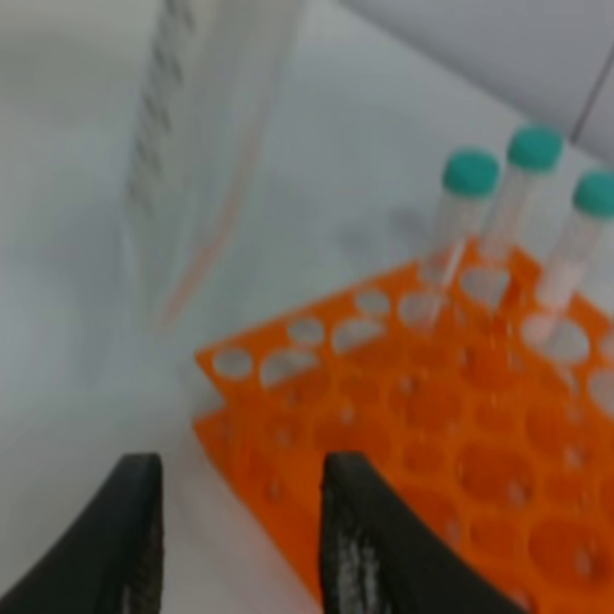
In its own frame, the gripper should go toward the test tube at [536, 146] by 13 cm to the right and 1 cm up.
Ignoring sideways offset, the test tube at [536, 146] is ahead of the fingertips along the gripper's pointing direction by 22 cm.
